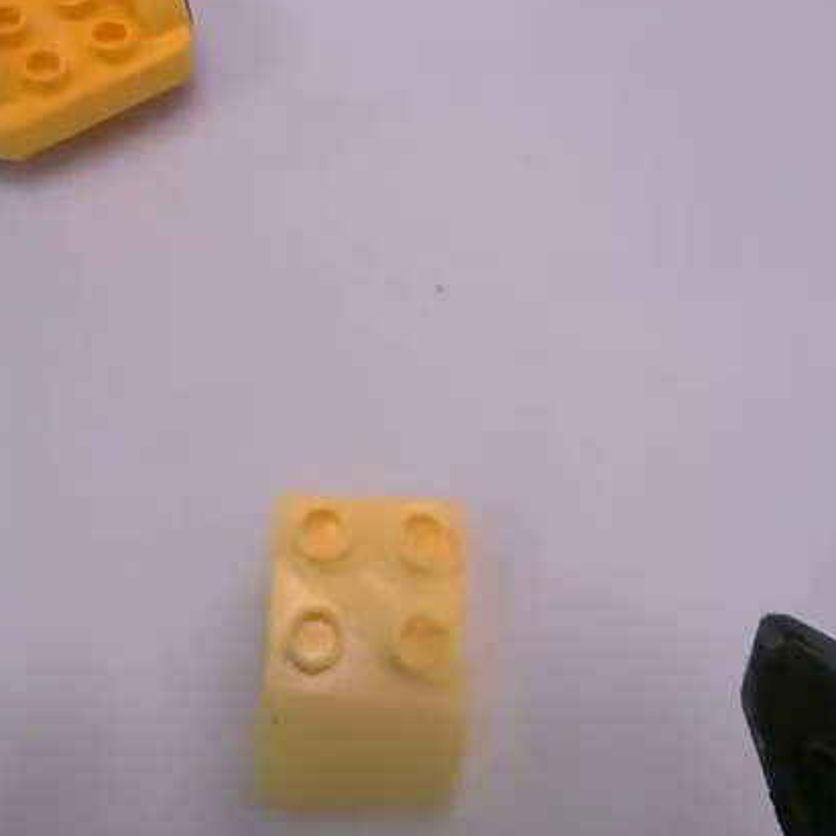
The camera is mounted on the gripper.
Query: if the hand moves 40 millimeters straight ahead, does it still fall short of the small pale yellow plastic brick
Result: No.
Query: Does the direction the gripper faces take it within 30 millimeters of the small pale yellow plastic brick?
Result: Yes.
